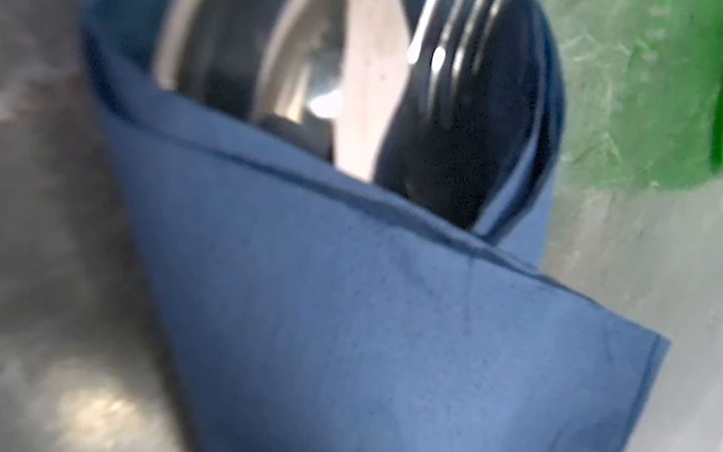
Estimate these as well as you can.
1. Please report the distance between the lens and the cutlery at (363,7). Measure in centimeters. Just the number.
8.1
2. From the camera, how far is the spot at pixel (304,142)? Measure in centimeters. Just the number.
7.7
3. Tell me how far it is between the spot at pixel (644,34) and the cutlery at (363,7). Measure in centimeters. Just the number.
10.7
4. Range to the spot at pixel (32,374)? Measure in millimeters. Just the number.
61
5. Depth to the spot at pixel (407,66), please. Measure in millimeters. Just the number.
90
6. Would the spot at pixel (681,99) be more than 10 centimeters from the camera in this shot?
yes
